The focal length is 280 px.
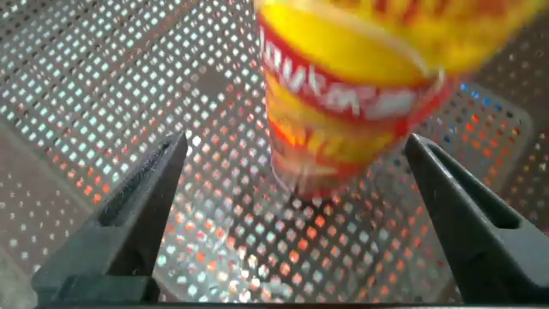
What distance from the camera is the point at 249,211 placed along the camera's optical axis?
21.3 centimetres

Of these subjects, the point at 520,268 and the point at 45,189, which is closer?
the point at 520,268

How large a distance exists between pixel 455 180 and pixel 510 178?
0.559ft

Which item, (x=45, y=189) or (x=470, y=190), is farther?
(x=45, y=189)

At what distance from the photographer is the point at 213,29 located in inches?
10.19

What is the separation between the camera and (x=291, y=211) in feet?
0.690

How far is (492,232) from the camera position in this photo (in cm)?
7.5

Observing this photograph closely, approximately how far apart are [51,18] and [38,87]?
7.1 centimetres

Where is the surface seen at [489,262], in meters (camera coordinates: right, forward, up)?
(0.058, 0.075, -0.028)

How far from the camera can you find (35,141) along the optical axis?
0.769 feet

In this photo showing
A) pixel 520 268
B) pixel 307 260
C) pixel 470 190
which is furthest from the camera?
pixel 307 260

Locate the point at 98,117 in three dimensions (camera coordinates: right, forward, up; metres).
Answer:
(-0.149, 0.241, 0.033)

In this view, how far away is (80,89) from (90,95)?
12 mm

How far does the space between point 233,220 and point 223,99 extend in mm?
102

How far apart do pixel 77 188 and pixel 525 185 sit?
13.51 inches

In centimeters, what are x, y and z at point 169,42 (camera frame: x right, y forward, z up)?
(-9.5, 25.8, 10.4)

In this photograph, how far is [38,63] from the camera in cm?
25.4

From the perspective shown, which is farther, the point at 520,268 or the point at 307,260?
the point at 307,260

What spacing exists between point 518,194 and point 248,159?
0.204 m

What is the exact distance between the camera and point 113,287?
62 mm

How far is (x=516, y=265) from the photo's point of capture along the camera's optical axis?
0.067 meters

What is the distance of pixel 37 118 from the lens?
0.240 meters

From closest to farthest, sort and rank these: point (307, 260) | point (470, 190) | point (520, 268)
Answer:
1. point (520, 268)
2. point (470, 190)
3. point (307, 260)
